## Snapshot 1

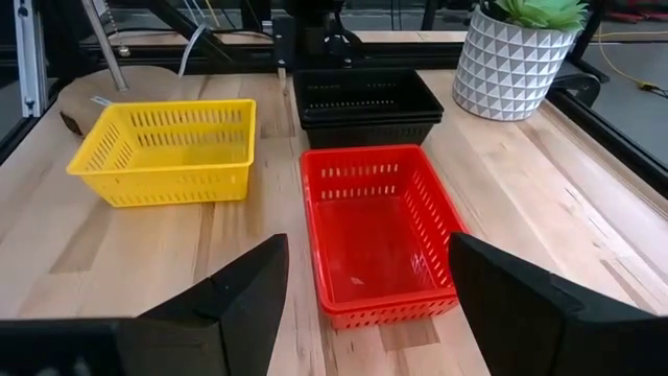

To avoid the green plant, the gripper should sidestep left.
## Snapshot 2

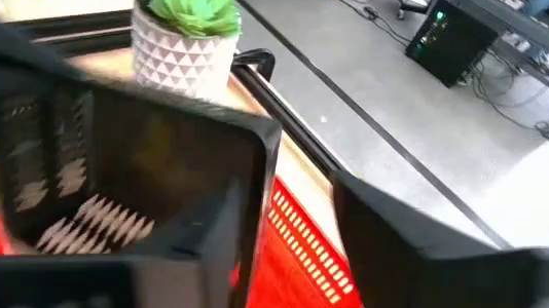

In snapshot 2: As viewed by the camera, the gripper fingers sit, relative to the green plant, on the right.
